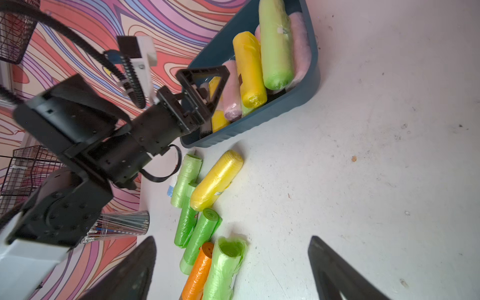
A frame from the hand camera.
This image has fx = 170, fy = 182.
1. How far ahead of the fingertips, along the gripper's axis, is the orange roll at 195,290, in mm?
The orange roll at 195,290: 133 mm.
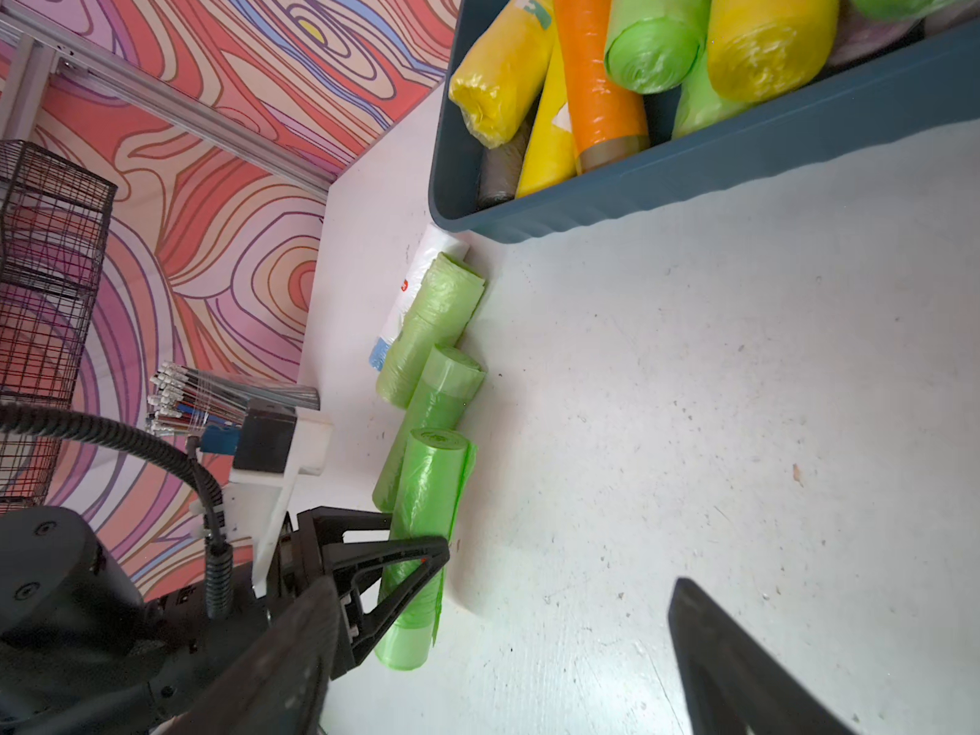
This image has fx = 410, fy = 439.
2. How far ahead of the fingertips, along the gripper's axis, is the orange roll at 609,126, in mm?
The orange roll at 609,126: 217 mm.
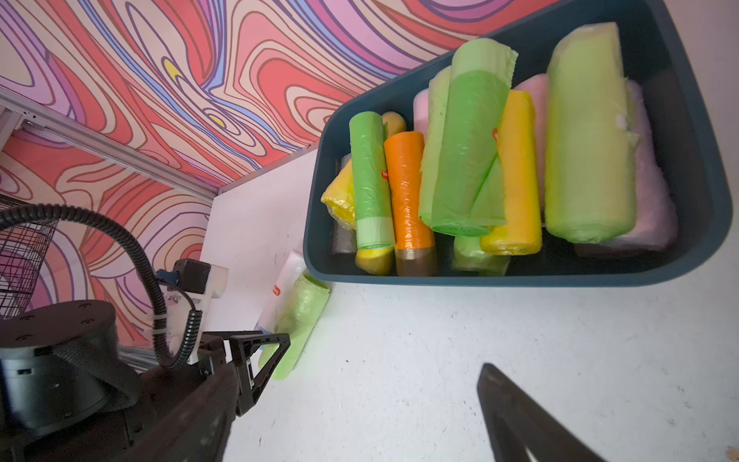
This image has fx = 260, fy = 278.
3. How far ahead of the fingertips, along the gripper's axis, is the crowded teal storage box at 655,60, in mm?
The crowded teal storage box at 655,60: 173 mm.
